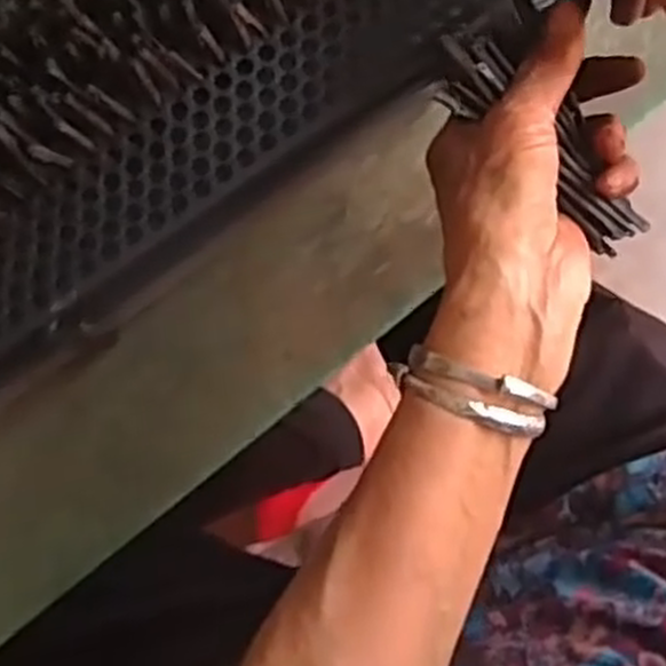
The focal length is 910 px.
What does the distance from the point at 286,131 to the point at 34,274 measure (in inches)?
4.96

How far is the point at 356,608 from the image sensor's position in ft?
1.054

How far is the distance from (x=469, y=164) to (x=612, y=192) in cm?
6.4

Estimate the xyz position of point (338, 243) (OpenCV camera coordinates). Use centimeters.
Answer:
(0.3, -4.9, 48.1)

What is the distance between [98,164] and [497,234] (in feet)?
0.636

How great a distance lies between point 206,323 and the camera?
1.629 ft

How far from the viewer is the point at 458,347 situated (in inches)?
12.51

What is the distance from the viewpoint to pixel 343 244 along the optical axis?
1.575 feet

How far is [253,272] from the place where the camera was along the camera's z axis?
19.44 inches

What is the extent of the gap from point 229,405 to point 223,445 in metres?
0.020

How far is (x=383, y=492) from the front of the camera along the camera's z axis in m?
0.323

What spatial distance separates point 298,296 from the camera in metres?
0.489

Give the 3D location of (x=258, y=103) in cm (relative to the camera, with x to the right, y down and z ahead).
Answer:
(-3.4, -10.5, 40.6)

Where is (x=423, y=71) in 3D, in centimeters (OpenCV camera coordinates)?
(4.3, -12.4, 41.5)

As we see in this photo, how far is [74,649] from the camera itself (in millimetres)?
647

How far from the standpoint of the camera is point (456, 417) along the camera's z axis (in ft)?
1.037
